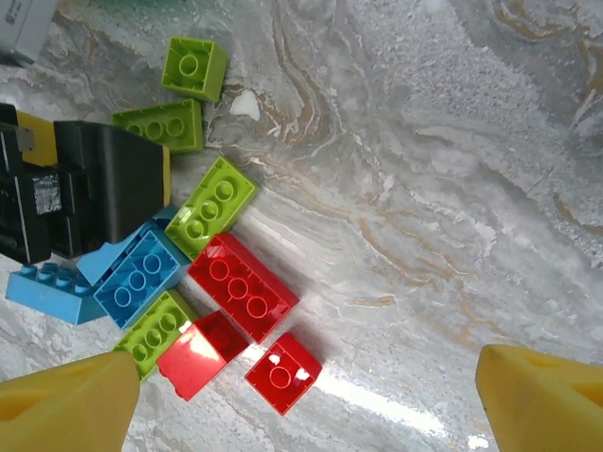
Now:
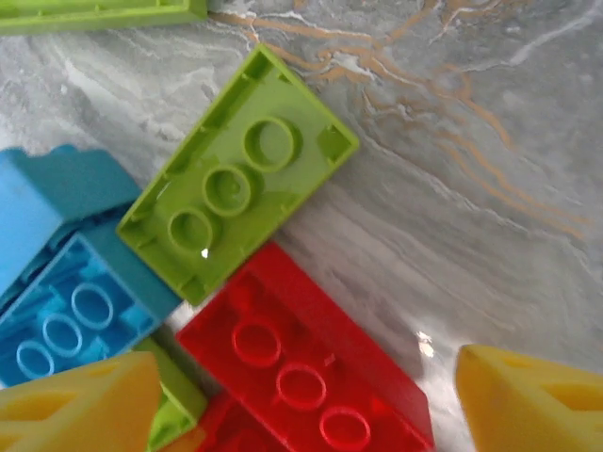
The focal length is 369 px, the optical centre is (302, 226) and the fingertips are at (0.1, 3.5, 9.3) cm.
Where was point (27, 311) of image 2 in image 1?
[122, 272]
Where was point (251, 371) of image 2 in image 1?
[217, 283]
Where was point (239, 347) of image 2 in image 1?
[212, 272]
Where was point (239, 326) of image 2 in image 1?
[212, 262]
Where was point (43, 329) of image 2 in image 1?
[129, 279]
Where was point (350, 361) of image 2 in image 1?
[259, 276]
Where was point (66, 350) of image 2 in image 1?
[138, 289]
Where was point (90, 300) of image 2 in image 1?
[152, 261]
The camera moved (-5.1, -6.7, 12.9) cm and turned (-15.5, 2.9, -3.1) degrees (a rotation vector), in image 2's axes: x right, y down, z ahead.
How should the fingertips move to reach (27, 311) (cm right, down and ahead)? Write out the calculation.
In image 1: (122, 272)
Lens distortion: small
With the camera's turn undone = (122, 272) rotated by (15.5, -2.9, 3.1) degrees = (97, 161)
Disparity in y = 161 − 311 = -150 px
Pixels from centre = 161 − 226 = -65 px
Depth = (focal length × move down − pixels from centre × move ahead) ÷ disparity = (369 × (-6.7) − (-65) × 12.9) ÷ (-150) = (-2472.3 − (-838.5)) ÷ (-150) = -1633.8 ÷ (-150) = 10.9 cm
Right of the camera = (x − centre x) × depth ÷ focal length = (27 − 302) × 10.9 ÷ 369 = -8.1 cm
Down from the camera = (y − centre y) × depth ÷ focal length = (311 − 226) × 10.9 ÷ 369 = 2.5 cm
From the fingertips = (right, down, depth) − fingertips = (-8.1, 2.5, 10.9) − (0.1, 3.5, 9.3) = (-8.2, -1.0, 1.6) cm
If I closed now, would that point be between the fingertips? no
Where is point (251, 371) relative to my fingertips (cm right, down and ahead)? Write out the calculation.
In image 1: (217, 283)
Lens distortion: small
With the camera's turn undone = (217, 283) rotated by (15.5, -2.9, 3.1) degrees = (197, 177)
Disparity in y = 177 − 371 = -194 px
Pixels from centre = 177 − 226 = -49 px
Depth = (focal length × move down − pixels from centre × move ahead) ÷ disparity = (369 × (-6.7) − (-49) × 12.9) ÷ (-194) = (-2472.3 − (-632.1)) ÷ (-194) = -1840.2 ÷ (-194) = 9.5 cm
Right of the camera = (x − centre x) × depth ÷ focal length = (251 − 302) × 9.5 ÷ 369 = -1.3 cm
Down from the camera = (y − centre y) × depth ÷ focal length = (371 − 226) × 9.5 ÷ 369 = 3.7 cm
From the fingertips = (right, down, depth) − fingertips = (-1.3, 3.7, 9.5) − (0.1, 3.5, 9.3) = (-1.4, 0.2, 0.2) cm
If I closed now, would that point be between the fingertips? yes
